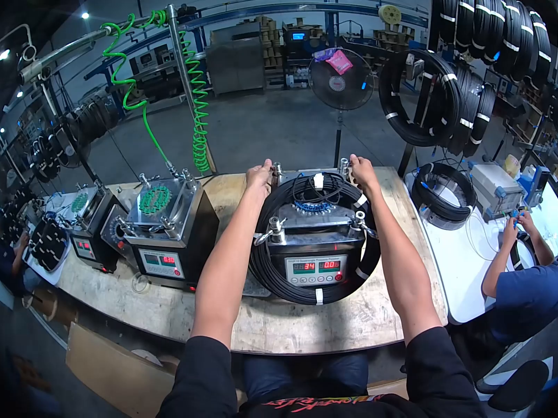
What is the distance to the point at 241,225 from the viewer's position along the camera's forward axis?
0.41 metres

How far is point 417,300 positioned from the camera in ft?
0.90

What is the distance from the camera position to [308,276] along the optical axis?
51.4 centimetres

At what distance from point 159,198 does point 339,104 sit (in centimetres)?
130.0

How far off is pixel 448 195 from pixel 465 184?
0.11m

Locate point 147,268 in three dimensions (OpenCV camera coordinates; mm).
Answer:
(-412, 192, 566)

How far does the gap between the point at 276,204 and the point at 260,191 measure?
5.1 cm

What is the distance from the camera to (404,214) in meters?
0.73

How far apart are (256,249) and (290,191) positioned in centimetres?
14.7

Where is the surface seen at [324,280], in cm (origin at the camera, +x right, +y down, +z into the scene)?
(11.4, 18.1, 51.2)

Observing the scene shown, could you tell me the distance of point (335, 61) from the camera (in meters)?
0.95

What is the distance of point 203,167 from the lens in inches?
38.15

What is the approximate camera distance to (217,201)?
2.934 ft

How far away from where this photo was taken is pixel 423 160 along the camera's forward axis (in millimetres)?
2003

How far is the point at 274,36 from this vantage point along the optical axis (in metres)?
4.19

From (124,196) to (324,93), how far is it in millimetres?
1377

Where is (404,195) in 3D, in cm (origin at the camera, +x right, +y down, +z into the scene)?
(52.8, -5.1, 79.0)
